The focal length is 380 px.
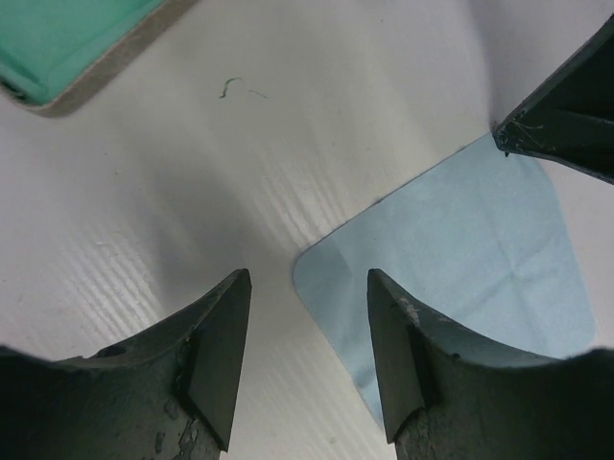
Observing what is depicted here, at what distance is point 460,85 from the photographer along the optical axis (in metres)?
0.172

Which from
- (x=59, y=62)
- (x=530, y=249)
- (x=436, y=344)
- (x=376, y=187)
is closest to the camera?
(x=436, y=344)

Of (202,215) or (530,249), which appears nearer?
(202,215)

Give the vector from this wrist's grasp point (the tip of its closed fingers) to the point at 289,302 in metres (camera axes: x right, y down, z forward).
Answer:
(-0.008, 0.012, 0.009)

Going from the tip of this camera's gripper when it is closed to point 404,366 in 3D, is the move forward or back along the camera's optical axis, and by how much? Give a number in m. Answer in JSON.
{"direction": "back", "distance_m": 0.062}

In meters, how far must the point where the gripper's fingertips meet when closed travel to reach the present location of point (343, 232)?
0.027

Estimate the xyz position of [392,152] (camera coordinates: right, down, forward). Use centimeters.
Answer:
(3.5, -3.4, 16.6)

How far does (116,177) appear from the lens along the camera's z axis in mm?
136

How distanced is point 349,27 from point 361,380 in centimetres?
15.5

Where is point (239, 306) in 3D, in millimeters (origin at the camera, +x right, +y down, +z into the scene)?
(-24, 25, 121)

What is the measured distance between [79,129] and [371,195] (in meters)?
0.115

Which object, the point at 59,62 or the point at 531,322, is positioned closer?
the point at 59,62

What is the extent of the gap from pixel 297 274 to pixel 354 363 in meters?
0.050

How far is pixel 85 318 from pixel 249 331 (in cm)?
6.1

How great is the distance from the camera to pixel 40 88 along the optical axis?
0.396 feet

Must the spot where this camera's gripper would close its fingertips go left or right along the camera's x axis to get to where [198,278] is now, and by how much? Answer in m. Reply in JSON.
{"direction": "left", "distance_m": 0.043}

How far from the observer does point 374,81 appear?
0.526 ft

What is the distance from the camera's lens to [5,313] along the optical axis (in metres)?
0.129

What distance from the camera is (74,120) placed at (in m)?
0.130

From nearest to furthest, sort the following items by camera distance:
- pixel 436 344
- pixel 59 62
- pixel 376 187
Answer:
pixel 436 344, pixel 59 62, pixel 376 187

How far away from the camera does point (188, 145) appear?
0.465 feet

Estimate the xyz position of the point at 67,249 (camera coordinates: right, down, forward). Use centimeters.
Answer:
(-8.8, 0.7, 13.3)

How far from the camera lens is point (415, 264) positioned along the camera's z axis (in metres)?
0.173

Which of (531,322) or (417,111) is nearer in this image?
(417,111)

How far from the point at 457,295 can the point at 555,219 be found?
0.230ft

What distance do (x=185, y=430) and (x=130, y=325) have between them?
0.270ft

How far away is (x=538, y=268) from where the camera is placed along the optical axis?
0.637 feet
